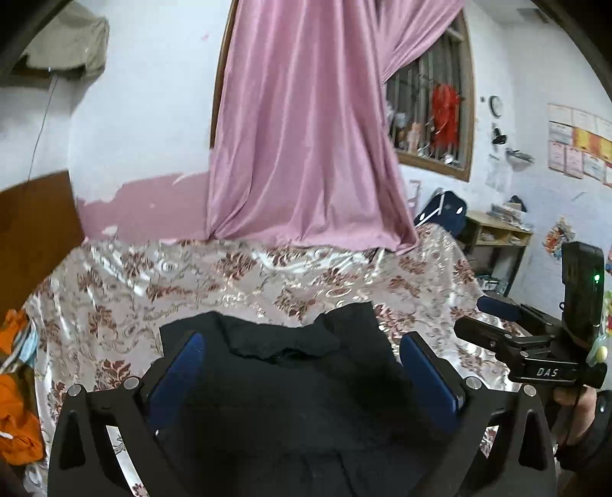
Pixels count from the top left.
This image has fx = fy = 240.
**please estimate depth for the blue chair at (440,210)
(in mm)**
1272mm

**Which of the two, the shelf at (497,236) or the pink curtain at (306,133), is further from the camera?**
the shelf

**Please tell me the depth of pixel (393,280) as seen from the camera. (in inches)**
33.5in

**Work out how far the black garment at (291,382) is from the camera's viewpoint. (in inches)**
15.0in

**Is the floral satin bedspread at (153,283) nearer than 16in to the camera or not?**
nope

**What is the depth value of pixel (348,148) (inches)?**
39.6in

